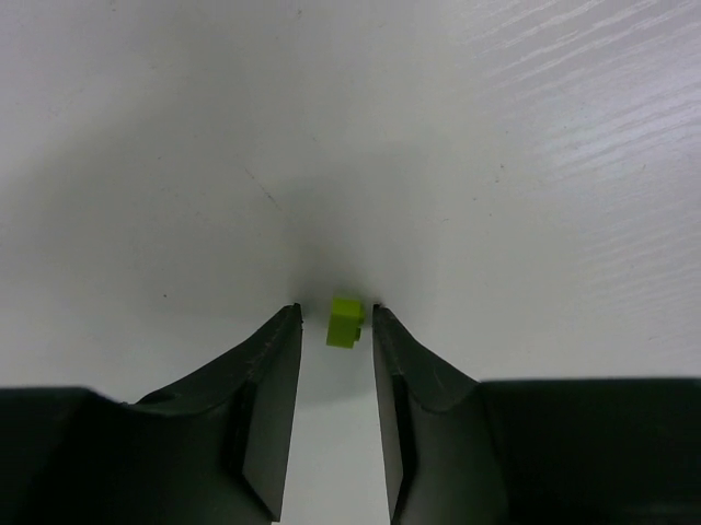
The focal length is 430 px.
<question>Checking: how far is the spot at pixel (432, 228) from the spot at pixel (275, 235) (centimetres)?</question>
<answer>approx 4.8 cm</answer>
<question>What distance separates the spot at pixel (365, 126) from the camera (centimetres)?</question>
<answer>11.2 cm or so.</answer>
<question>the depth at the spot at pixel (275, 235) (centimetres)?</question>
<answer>Roughly 13.3 cm.</answer>
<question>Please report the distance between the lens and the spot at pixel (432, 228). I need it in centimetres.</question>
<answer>Roughly 12.8 cm.</answer>
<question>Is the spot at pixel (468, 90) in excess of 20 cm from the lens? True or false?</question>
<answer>False</answer>
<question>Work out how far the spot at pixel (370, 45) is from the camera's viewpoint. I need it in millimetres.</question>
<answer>It's roughly 101 mm from the lens.</answer>
